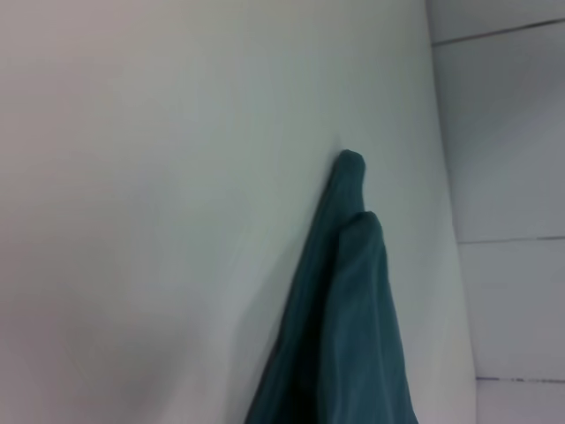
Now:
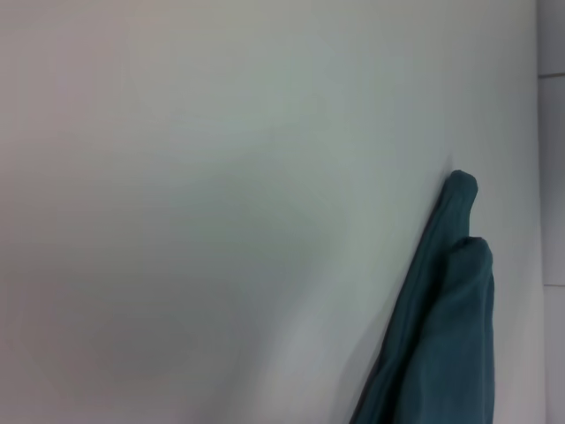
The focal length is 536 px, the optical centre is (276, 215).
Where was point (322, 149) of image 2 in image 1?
[187, 148]
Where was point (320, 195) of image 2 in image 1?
[190, 192]
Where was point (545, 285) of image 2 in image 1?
[459, 243]
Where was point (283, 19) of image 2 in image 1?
[124, 27]
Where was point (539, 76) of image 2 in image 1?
[433, 44]
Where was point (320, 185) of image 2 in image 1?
[188, 182]
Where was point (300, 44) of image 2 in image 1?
[147, 49]
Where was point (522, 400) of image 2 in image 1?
[445, 352]
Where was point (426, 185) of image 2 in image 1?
[315, 166]
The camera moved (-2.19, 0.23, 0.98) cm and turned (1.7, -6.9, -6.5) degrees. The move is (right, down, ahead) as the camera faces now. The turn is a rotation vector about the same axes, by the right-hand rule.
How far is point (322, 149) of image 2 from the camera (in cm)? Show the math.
Same point in image 1: (187, 148)
Lens distortion: small
With the camera's turn undone = (187, 148) rotated by (-1.7, 6.9, 6.5) degrees = (259, 159)
Shift in x = 259 - 322 = -63 px
Pixels from centre = 259 - 276 = -17 px
Depth = (focal length * move right - pixels from centre * move ahead) / shift = (536 * (-2.19) - (-17) * 0.98) / (-63) = (-1173.84 - (-16.66)) / (-63) = -1157.18 / (-63) = 18.4 cm
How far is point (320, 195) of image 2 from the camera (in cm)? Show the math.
Same point in image 1: (190, 192)
Lens distortion: small
With the camera's turn undone = (190, 192) rotated by (-1.7, 6.9, 6.5) degrees = (257, 202)
Shift in x = 257 - 320 = -63 px
Pixels from centre = 257 - 276 = -19 px
Depth = (focal length * move right - pixels from centre * move ahead) / shift = (536 * (-2.19) - (-19) * 0.98) / (-63) = (-1173.84 - (-18.62)) / (-63) = -1155.22 / (-63) = 18.3 cm
